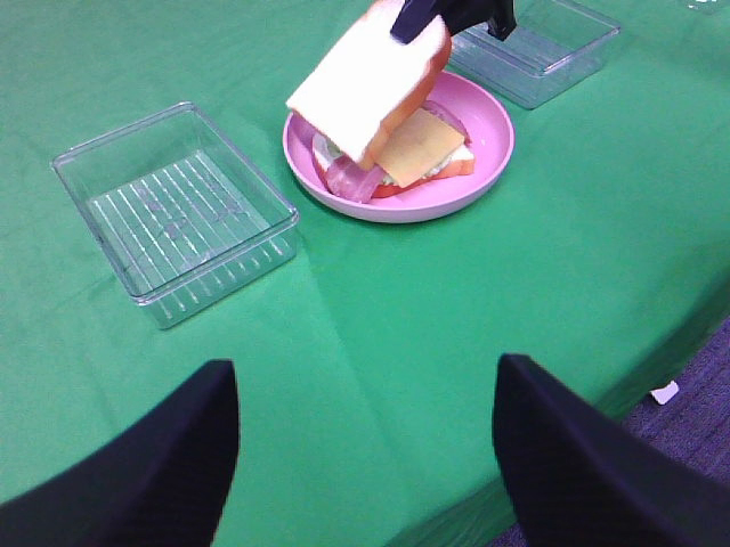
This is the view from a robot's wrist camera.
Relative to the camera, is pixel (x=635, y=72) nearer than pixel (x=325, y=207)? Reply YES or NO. NO
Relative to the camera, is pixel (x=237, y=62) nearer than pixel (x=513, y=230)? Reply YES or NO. NO
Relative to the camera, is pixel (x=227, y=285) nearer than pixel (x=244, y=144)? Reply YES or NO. YES
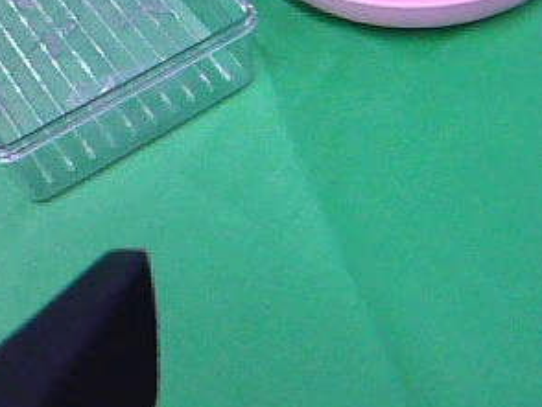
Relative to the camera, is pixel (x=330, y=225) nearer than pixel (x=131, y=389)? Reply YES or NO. NO
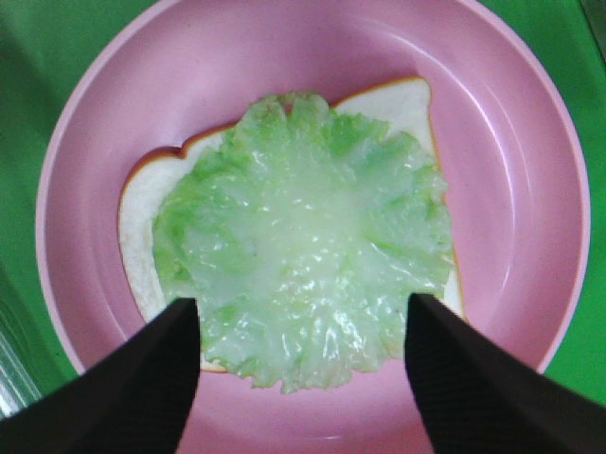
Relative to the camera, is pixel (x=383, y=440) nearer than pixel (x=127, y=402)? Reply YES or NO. NO
